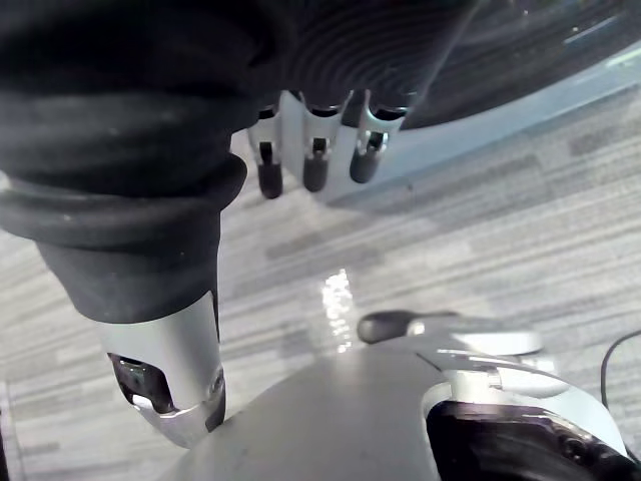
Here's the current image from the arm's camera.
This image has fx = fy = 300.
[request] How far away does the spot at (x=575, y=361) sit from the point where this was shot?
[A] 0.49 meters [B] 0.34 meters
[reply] A
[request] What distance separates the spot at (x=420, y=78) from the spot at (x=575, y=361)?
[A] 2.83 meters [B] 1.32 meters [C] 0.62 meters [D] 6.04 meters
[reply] C
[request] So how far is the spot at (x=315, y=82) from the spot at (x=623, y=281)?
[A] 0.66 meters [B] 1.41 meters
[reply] A
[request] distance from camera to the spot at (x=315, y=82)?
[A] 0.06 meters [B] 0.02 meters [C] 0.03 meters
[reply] A
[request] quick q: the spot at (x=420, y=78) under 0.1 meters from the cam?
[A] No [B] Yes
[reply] B
